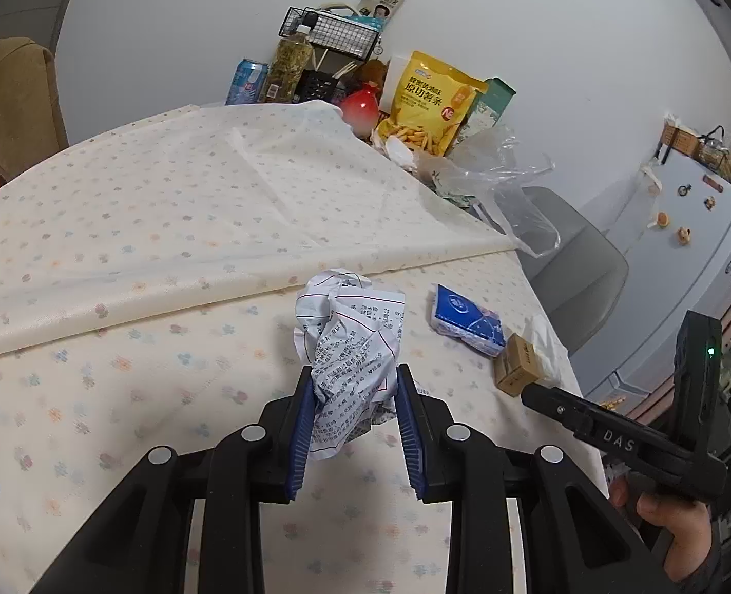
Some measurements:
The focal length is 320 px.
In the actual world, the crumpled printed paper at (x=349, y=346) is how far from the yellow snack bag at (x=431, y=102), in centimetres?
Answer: 73.8 cm.
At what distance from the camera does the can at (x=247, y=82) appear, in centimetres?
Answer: 47.3 cm.
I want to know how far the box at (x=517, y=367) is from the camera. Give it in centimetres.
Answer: 23.0 cm.
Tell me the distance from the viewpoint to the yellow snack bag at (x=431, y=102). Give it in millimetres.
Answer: 648 mm.
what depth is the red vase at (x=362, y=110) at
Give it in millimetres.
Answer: 632 mm.
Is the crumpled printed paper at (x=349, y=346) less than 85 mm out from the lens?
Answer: No.
